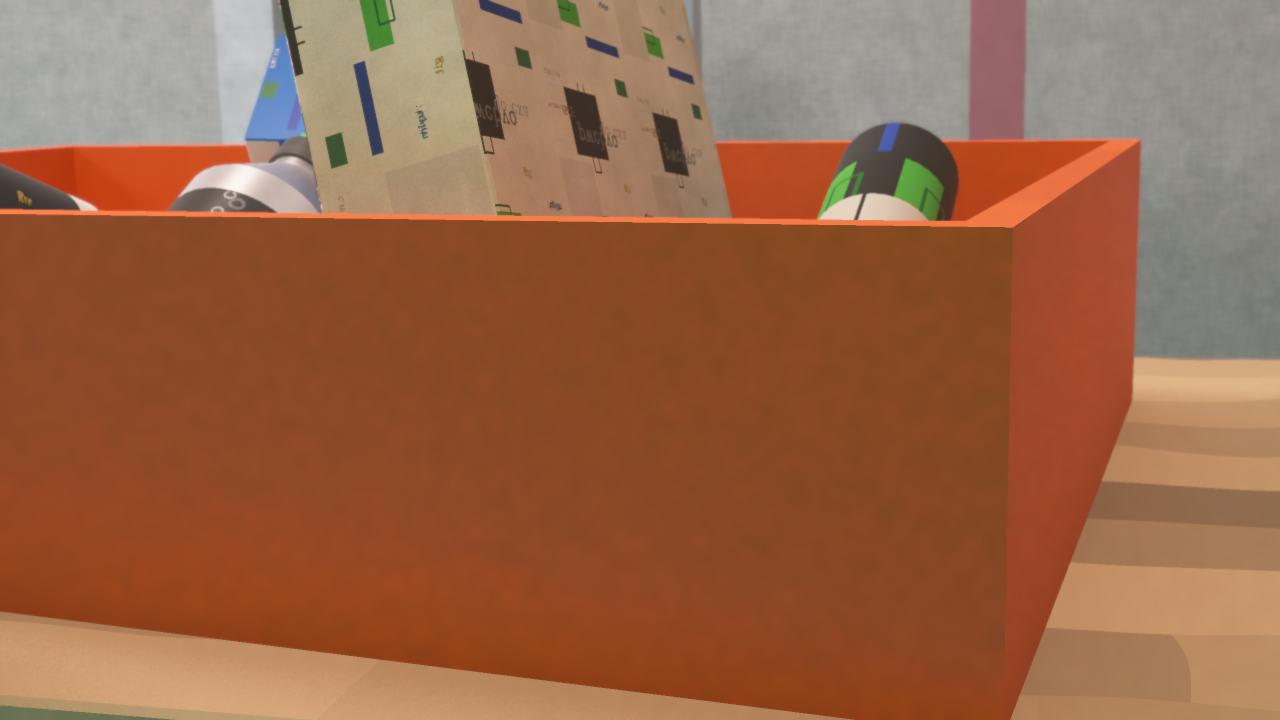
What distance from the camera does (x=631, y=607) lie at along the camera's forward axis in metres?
0.402

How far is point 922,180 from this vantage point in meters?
0.646

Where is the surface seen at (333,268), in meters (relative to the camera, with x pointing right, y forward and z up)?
(-0.080, 0.416, 0.024)

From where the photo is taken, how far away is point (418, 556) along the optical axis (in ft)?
1.386

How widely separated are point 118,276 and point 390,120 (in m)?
0.093

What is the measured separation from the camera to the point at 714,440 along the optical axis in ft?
1.267

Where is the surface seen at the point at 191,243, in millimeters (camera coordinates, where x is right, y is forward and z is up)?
(-121, 431, 32)

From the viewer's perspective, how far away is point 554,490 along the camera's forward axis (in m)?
0.404

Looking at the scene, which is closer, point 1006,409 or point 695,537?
point 1006,409

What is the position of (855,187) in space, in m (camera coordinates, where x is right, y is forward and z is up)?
(0.086, 0.636, 0.069)

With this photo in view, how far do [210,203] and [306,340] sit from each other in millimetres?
234

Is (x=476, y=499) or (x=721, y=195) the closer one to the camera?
(x=476, y=499)

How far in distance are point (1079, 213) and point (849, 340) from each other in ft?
0.481

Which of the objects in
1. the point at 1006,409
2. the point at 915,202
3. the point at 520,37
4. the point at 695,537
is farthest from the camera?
the point at 915,202

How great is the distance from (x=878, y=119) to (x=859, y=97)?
0.225 feet

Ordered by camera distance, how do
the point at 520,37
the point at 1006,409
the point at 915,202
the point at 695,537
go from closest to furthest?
the point at 1006,409, the point at 695,537, the point at 520,37, the point at 915,202

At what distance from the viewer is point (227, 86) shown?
2673mm

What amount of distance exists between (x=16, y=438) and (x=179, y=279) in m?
0.078

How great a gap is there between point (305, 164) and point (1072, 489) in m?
0.364

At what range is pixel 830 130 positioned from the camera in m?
3.784

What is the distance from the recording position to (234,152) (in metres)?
0.878

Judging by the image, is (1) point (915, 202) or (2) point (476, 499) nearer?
(2) point (476, 499)

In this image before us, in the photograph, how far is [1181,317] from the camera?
3741 millimetres
